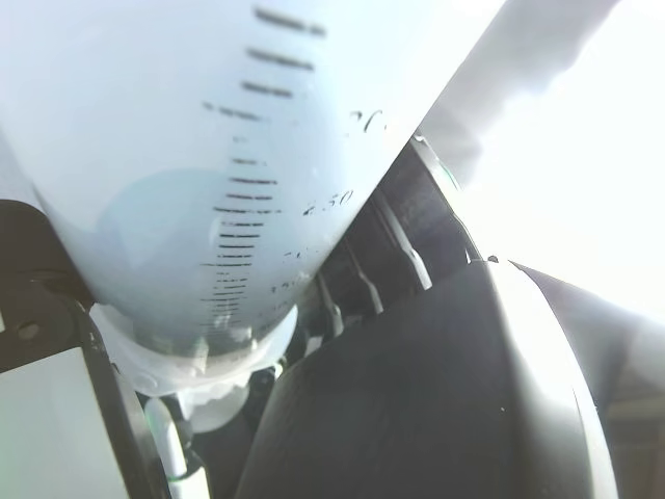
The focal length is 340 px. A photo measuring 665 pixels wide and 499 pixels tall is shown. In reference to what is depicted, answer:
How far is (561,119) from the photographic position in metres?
0.353

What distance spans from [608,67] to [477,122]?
0.124 meters

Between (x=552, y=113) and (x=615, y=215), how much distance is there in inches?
6.43

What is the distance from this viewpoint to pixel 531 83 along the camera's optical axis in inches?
13.28

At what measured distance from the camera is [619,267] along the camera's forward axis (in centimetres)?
45.7

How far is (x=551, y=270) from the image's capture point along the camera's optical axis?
1.599 feet

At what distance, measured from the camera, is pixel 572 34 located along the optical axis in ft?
0.993

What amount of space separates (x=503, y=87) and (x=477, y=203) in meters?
0.141

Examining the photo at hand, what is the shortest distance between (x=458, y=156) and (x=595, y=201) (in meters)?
0.174

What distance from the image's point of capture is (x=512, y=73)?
0.334 meters

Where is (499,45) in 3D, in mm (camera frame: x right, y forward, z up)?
(141, 321, 205)

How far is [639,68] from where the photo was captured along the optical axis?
30.8 centimetres

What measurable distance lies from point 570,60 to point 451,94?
112 millimetres

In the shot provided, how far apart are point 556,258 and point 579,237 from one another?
0.137 ft

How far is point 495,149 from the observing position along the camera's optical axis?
39.0cm

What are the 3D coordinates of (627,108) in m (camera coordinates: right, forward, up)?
(0.277, 0.333, 0.151)

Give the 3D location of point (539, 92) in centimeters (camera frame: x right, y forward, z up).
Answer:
(19.1, 34.0, 17.0)

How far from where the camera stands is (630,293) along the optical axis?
487 mm
